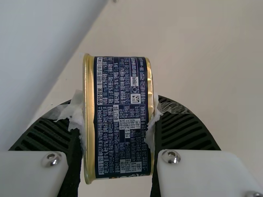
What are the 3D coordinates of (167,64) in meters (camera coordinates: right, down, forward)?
(0.084, -0.073, 0.376)

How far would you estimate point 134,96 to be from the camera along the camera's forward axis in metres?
0.103

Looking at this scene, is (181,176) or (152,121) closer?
(181,176)

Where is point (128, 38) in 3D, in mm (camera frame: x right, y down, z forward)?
(-7, -148, 415)

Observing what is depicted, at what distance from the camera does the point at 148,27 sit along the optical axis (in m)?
0.411

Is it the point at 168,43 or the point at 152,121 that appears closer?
the point at 152,121

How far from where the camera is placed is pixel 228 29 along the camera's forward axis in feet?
1.214

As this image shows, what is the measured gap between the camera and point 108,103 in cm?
10.0

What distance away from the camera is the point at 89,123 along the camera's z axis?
0.320 ft

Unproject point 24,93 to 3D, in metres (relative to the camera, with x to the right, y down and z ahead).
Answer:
(-0.281, -0.006, 0.417)

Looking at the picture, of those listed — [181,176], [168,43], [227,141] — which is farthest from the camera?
[168,43]

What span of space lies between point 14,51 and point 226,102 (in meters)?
0.477

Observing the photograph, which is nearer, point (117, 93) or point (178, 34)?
point (117, 93)

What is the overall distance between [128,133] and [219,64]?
335 millimetres

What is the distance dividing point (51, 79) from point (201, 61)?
41.0cm

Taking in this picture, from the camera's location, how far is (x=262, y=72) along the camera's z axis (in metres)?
0.337

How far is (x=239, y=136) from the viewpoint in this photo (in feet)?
1.046

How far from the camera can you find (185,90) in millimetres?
354

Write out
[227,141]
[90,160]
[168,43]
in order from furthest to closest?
[168,43], [227,141], [90,160]

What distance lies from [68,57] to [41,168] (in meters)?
0.462

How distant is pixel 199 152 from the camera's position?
68mm

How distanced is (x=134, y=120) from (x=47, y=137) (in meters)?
0.051

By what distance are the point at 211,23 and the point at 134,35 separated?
0.617 feet
